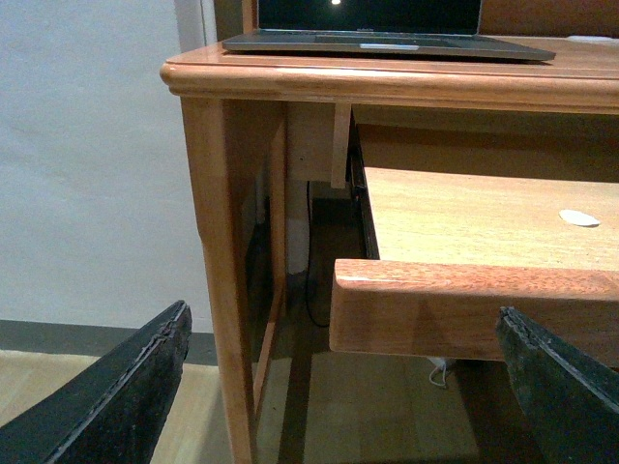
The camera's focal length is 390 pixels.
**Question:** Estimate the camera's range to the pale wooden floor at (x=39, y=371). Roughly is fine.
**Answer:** Close to 87 cm.

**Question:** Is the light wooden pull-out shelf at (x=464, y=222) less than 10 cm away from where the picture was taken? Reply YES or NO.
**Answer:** NO.

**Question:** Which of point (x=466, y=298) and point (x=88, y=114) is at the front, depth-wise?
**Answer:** Point (x=466, y=298) is closest.

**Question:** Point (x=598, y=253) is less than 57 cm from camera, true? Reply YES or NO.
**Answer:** YES.

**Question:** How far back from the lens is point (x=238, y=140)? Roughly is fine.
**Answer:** I'd estimate 38 cm.

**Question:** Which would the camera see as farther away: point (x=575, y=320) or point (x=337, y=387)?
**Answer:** It would be point (x=337, y=387).

